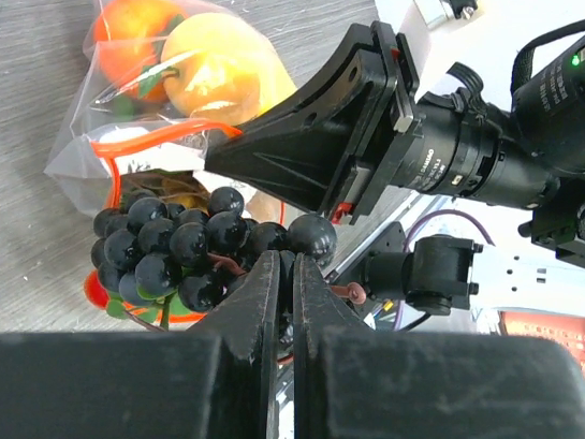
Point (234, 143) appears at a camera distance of 24.4 cm.
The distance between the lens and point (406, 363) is 3.3 cm.
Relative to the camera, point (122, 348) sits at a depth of 3.4 cm.
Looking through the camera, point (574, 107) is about 18.3 cm away.
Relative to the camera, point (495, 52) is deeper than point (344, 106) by 43.5 cm.
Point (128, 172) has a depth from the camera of 24.3 cm.
